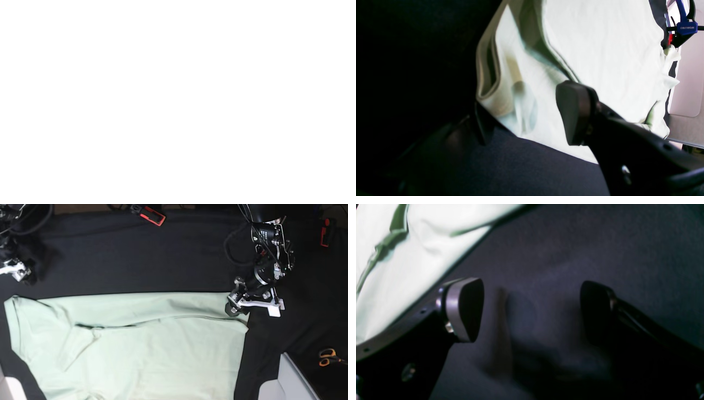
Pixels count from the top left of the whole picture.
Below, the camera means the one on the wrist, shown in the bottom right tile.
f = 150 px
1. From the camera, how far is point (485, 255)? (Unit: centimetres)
~15.3 centimetres
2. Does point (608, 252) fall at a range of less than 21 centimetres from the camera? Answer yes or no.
yes
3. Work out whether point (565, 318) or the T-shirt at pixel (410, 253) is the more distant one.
the T-shirt at pixel (410, 253)
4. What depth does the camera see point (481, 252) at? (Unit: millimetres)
~155 millimetres
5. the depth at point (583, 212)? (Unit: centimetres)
~11.3 centimetres
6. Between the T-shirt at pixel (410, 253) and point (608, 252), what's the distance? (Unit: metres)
~0.240 metres
